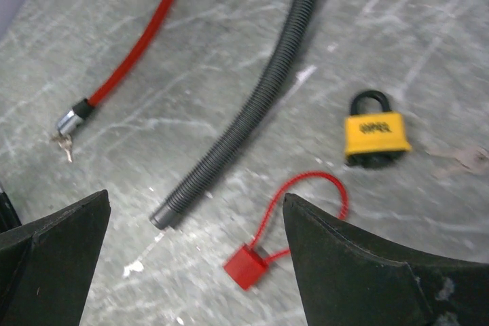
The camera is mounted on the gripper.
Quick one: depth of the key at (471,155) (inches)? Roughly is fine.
Roughly 9 inches.
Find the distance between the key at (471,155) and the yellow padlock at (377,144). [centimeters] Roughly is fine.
Roughly 8 centimeters.
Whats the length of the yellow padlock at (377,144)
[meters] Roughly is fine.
Roughly 0.07 meters.
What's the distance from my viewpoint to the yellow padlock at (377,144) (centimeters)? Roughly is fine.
Roughly 24 centimeters.
